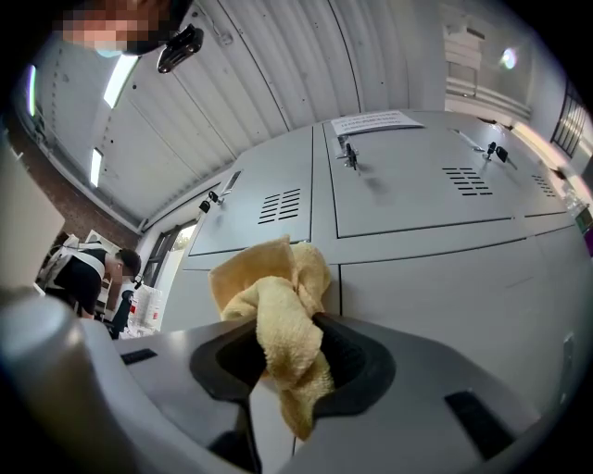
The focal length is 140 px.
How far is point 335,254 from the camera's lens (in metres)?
0.14

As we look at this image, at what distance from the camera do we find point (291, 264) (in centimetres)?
10.3

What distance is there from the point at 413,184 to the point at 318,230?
0.14 m

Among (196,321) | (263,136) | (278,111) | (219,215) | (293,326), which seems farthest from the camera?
(263,136)

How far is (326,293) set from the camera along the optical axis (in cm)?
12.1

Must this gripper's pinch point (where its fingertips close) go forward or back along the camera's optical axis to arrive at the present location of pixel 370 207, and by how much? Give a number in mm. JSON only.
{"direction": "forward", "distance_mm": 41}

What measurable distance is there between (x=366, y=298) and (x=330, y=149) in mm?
271

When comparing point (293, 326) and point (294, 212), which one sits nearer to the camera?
point (293, 326)

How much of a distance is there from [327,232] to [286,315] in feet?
0.33

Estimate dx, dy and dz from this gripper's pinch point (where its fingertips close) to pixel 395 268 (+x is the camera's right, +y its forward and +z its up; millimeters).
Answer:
(94, 1, 29)

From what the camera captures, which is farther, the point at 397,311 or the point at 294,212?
the point at 294,212

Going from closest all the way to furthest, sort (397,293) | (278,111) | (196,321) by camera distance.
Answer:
1. (397,293)
2. (196,321)
3. (278,111)

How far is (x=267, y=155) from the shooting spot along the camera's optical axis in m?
0.35

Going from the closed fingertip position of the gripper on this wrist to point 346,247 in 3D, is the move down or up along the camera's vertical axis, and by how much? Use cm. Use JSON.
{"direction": "up", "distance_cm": 4.6}

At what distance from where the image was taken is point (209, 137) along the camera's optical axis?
1215 millimetres

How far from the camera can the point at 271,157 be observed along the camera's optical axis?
0.33m

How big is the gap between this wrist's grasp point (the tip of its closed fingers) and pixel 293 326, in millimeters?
34

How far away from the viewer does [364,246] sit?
128mm

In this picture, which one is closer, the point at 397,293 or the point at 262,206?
the point at 397,293

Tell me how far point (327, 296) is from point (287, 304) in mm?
51

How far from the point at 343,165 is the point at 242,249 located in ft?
0.68

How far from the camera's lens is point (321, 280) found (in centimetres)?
10.7

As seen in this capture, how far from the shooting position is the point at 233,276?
0.11m

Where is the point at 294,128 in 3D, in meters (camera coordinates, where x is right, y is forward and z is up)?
(-0.019, 1.202, 1.147)

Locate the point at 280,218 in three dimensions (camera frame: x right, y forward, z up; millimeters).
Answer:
(-22, 194, 32)

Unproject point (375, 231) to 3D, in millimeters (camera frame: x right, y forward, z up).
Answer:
(81, 131, 9)

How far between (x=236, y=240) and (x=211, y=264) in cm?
5.8
